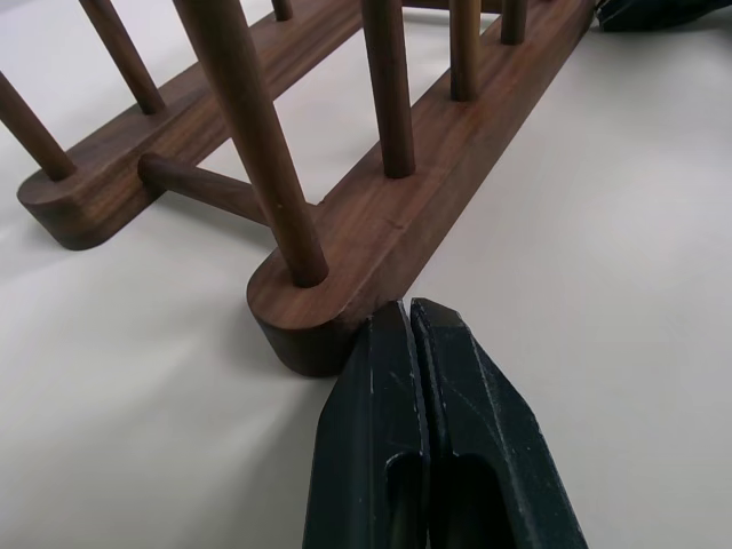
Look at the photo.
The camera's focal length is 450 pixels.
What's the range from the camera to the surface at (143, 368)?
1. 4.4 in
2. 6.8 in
1
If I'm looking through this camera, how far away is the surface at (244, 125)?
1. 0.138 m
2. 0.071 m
2
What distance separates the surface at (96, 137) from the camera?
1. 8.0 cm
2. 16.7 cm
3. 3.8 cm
2
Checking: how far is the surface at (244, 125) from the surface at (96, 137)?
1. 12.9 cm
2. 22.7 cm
1
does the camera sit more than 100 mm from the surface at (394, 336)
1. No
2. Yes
1
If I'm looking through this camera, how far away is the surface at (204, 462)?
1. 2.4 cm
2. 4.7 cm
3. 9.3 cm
3
